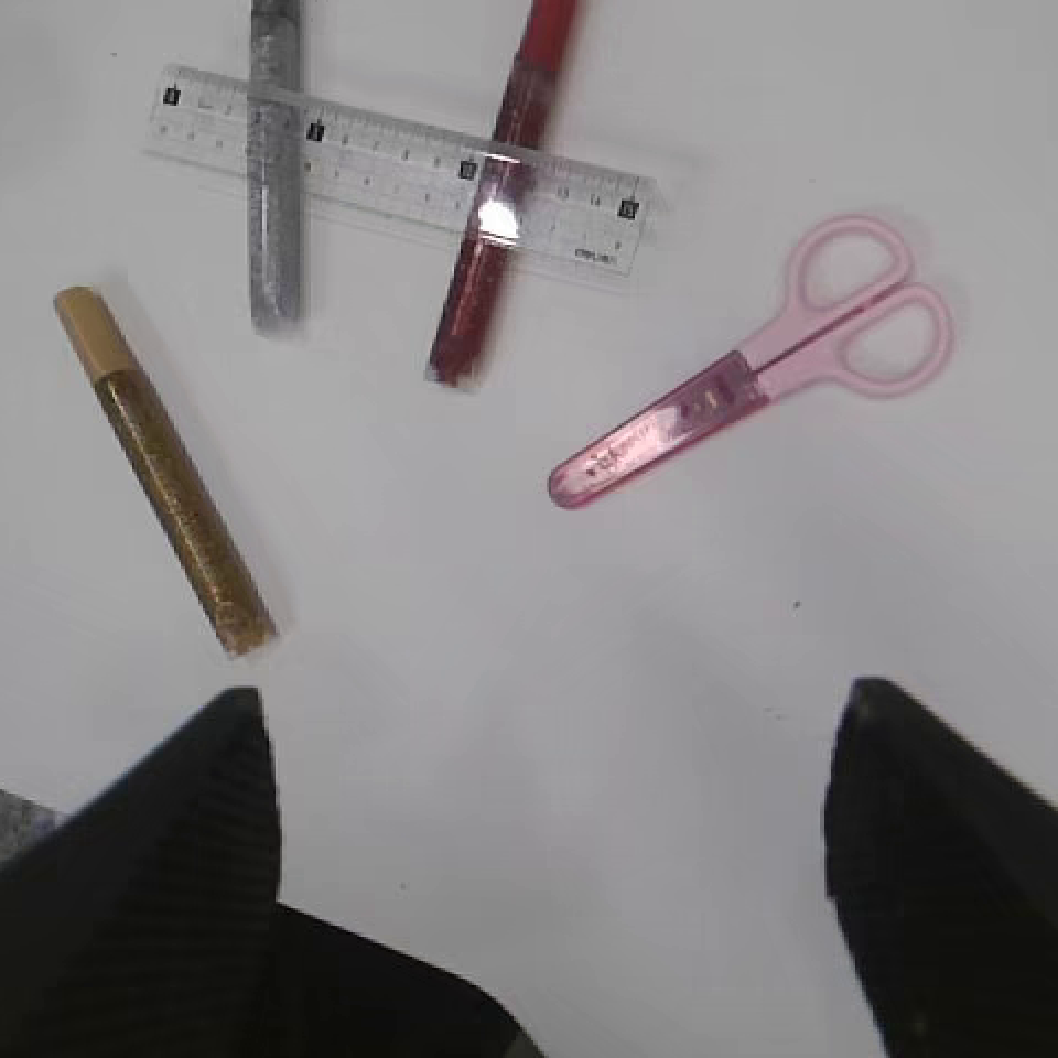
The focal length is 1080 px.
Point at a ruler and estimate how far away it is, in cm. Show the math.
Position in the image: (402, 170)
Endpoints: (150, 112), (643, 231)
Span in pixels = √((643 − 150)² + (231 − 112)²) = 507 px
Actual span ≈ 16.2 cm
Depth = focal length × actual span ÷ span in pixels = 1080 × 16.2 ÷ 507 = 34.5 cm
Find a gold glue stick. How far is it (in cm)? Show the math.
Position in the image: (221, 578)
Endpoints: (76, 290), (255, 649)
Span in pixels = √((255 − 76)² + (649 − 290)²) = 401 px
Actual span ≈ 13.0 cm
Depth = focal length × actual span ÷ span in pixels = 1080 × 13.0 ÷ 401 = 35.0 cm
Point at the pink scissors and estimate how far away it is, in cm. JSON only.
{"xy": [799, 351], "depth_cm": 31.1}
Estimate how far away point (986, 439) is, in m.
0.301
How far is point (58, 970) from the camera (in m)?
0.070
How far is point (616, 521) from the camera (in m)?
0.322
